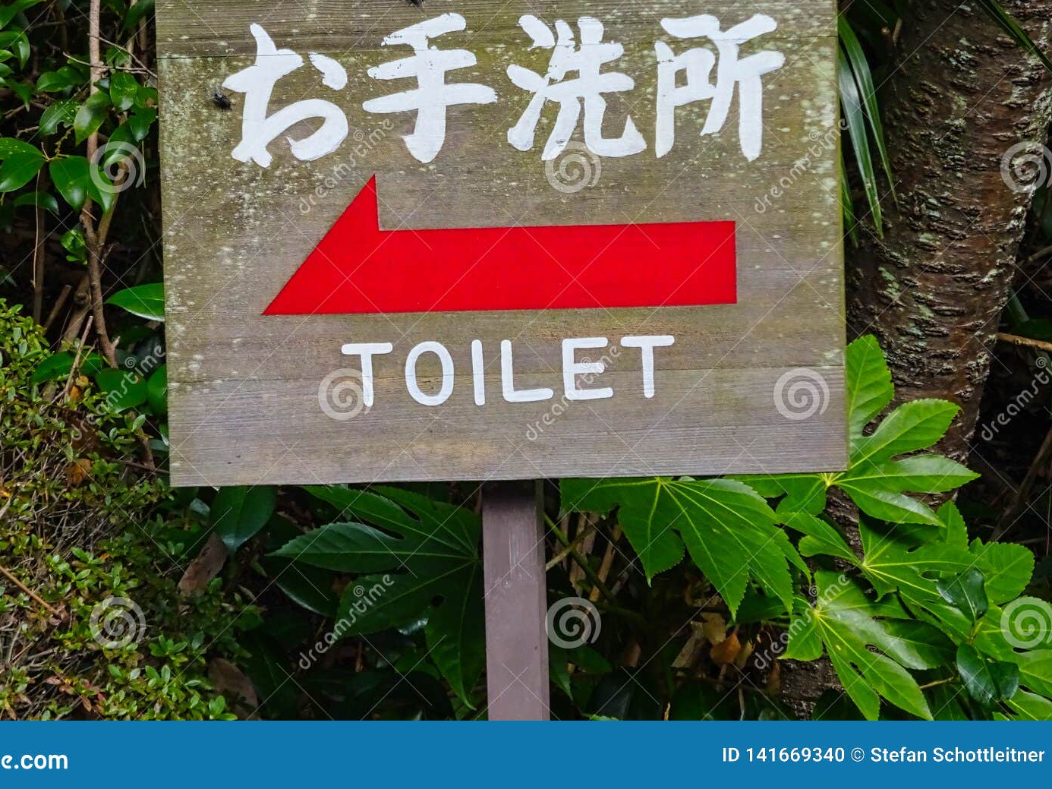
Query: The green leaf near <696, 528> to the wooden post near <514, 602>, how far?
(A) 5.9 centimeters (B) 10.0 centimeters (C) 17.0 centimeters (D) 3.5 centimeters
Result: C
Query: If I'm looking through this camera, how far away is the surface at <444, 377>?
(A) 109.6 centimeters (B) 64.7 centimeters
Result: A
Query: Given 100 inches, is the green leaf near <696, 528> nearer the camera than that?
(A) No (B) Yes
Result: B
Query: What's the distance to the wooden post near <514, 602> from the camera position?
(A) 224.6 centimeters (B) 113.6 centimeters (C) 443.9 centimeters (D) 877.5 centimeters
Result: B
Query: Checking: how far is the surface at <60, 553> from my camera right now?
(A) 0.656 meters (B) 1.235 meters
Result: B
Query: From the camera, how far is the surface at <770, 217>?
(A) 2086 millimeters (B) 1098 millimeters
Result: B
